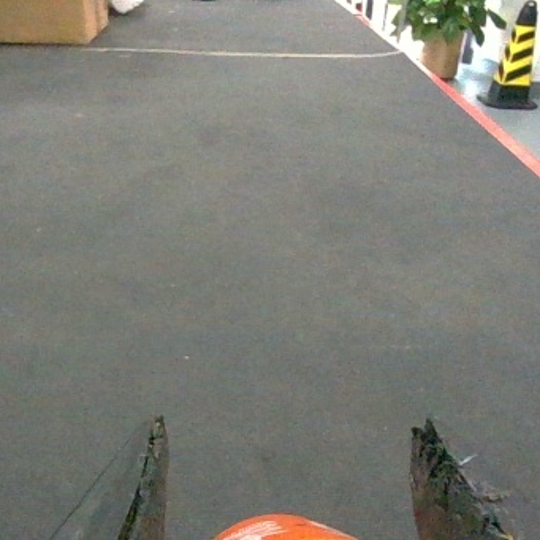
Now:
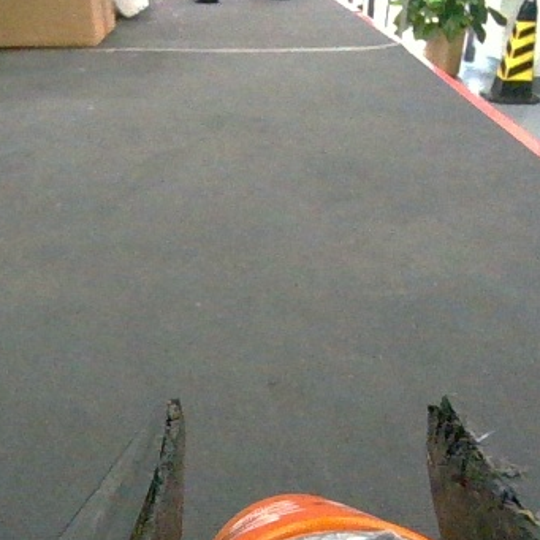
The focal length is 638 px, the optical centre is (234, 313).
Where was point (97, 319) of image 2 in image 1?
[75, 371]
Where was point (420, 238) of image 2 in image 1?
[425, 280]
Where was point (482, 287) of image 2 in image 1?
[493, 342]
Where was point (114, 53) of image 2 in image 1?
[106, 53]
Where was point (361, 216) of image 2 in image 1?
[363, 251]
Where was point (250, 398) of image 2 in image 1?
[241, 477]
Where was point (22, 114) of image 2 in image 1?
[6, 121]
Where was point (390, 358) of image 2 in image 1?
[395, 429]
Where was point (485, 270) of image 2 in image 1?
[495, 320]
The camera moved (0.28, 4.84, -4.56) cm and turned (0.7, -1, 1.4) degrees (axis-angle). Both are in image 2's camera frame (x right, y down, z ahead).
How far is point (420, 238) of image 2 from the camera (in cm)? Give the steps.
Same point in image 1: (425, 280)
Lens distortion: small
With the camera's turn undone = (425, 280) rotated by (-0.7, 1, -1.4) degrees = (436, 283)
Disparity in y = 283 - 238 = 45 px
Pixels from centre = 283 - 313 = -30 px
Depth = (focal length * move down - pixels from centre * move ahead) / disparity = (638 * 4.84 - (-30) * (-4.56)) / 45 = (3087.92 - 136.8) / 45 = 2951.12 / 45 = 65.6 cm
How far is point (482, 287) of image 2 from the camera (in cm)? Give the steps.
Same point in image 1: (493, 342)
Lens distortion: small
With the camera's turn undone = (493, 342) rotated by (-0.7, 1, -1.4) degrees = (507, 344)
Disparity in y = 344 - 287 = 57 px
Pixels from centre = 344 - 313 = 31 px
Depth = (focal length * move down - pixels from centre * move ahead) / disparity = (638 * 4.84 - 31 * (-4.56)) / 57 = (3087.92 - (-141.36)) / 57 = 3229.28 / 57 = 56.7 cm
